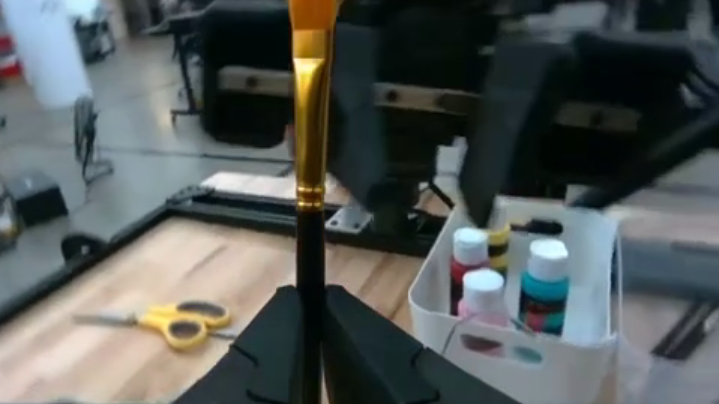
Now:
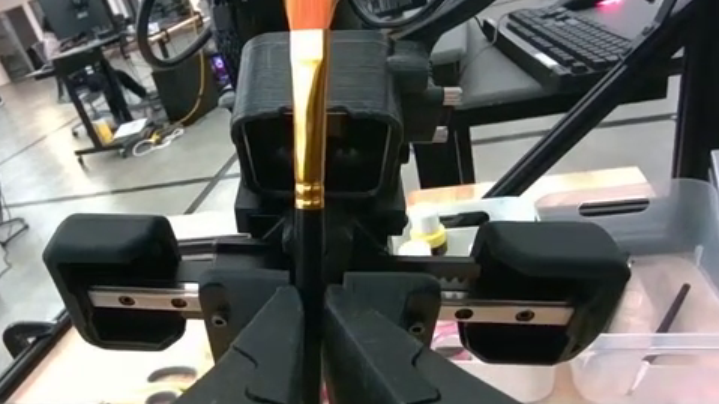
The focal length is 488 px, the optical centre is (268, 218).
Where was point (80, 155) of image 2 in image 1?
[174, 114]
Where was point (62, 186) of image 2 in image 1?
[151, 140]
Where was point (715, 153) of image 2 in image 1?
out of view
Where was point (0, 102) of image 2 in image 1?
[115, 53]
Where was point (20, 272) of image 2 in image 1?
[95, 209]
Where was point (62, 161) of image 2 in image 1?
[157, 117]
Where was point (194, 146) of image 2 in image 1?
hidden
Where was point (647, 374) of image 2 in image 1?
out of view
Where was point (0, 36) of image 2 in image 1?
out of view
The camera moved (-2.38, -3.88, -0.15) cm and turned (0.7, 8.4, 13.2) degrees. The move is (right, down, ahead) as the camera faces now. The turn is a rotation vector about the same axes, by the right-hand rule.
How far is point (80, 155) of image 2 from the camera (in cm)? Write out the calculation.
Same point in image 1: (174, 114)
Lens distortion: small
With the camera's turn undone = (174, 114) rotated by (-0.7, -8.4, -13.2) degrees = (76, 149)
Parallax in y = 149 - 155 = -6 px, too small to triangulate
Estimated depth: about 492.0 cm
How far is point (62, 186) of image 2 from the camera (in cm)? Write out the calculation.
Same point in image 1: (151, 140)
Lens distortion: small
With the camera's turn undone = (151, 140) rotated by (-0.7, -8.4, -13.2) degrees = (58, 181)
Parallax in y = 181 - 186 = -5 px, too small to triangulate
Estimated depth: about 427.2 cm
